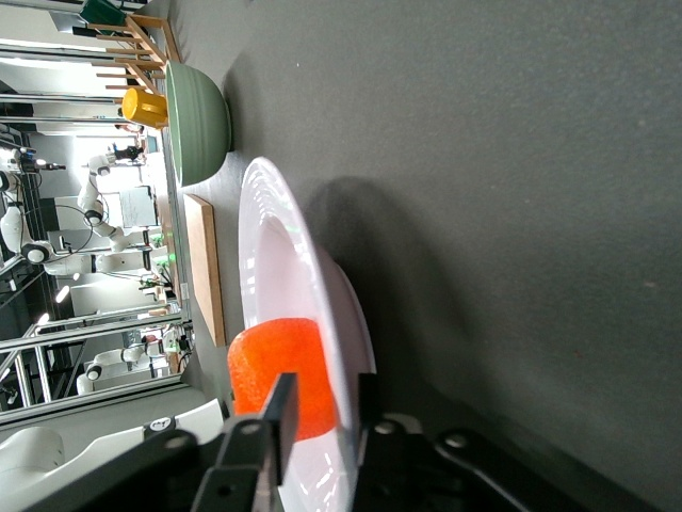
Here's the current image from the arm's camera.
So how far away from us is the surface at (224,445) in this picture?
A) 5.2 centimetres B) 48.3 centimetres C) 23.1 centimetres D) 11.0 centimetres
D) 11.0 centimetres
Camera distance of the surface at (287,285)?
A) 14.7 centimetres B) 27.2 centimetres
B) 27.2 centimetres
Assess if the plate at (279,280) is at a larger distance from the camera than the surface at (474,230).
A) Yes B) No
A) Yes
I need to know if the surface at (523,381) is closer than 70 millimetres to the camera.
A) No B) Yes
A) No
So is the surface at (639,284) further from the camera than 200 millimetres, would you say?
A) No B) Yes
A) No
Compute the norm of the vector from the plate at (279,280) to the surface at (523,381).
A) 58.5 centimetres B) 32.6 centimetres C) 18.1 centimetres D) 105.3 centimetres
C) 18.1 centimetres
